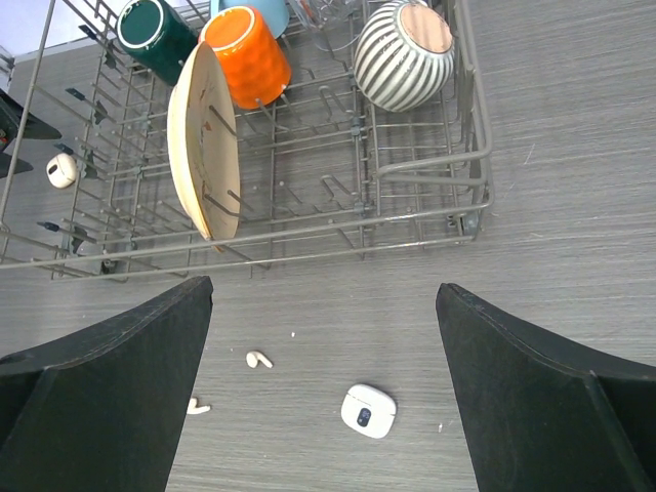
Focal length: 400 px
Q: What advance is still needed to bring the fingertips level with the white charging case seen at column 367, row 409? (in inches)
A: Approximately 1.9 inches
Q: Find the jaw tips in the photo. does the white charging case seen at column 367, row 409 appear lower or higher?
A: Lower
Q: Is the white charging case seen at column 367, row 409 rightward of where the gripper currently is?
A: Yes
